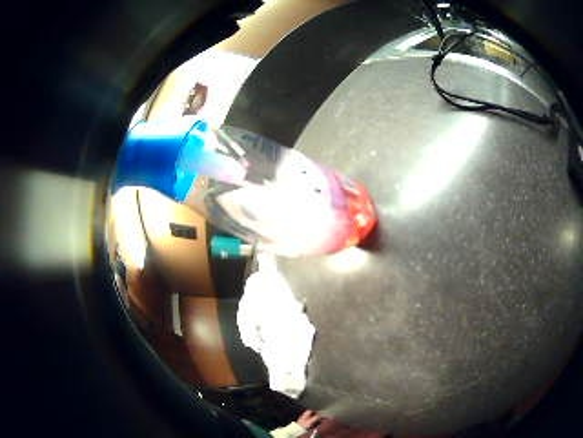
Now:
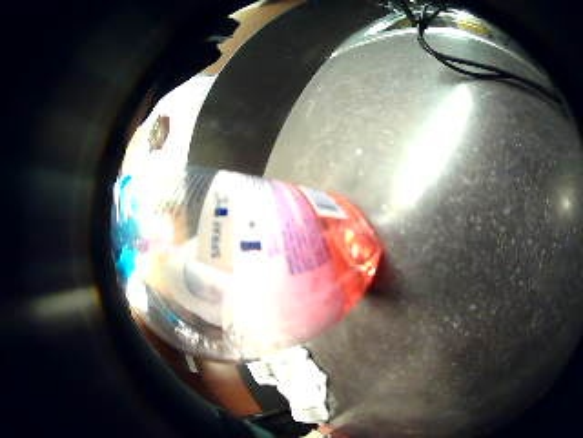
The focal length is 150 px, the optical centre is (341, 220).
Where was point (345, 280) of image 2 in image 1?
[352, 224]
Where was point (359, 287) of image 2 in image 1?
[359, 235]
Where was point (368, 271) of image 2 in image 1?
[366, 227]
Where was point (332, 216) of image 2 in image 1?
[350, 188]
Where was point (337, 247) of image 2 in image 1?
[351, 204]
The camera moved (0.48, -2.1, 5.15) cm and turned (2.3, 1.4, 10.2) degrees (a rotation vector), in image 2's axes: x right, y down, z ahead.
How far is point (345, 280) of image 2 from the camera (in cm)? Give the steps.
In image 1: (352, 224)
Lens distortion: small
With the camera's turn undone = (352, 224) rotated by (-2.3, -1.4, -10.2) degrees = (349, 228)
Parallax in y = 228 − 280 = -52 px
Pixels from centre = 228 − 220 = 8 px
Depth = (focal length × move down − pixels from centre × move ahead) / parallax = (150 × (-2.1) − 8 × 5.15) / (-52) = (-315 − 41.2) / (-52) = -356.2 / (-52) = 6.8 cm
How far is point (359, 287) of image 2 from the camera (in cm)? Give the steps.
In image 1: (359, 235)
Lens distortion: small
With the camera's turn undone = (359, 235) rotated by (-2.3, -1.4, -10.2) degrees = (358, 238)
Parallax in y = 238 − 287 = -49 px
Pixels from centre = 238 − 220 = 18 px
Depth = (focal length × move down − pixels from centre × move ahead) / parallax = (150 × (-2.1) − 18 × 5.15) / (-49) = (-315 − 92.7) / (-49) = -407.7 / (-49) = 8.3 cm
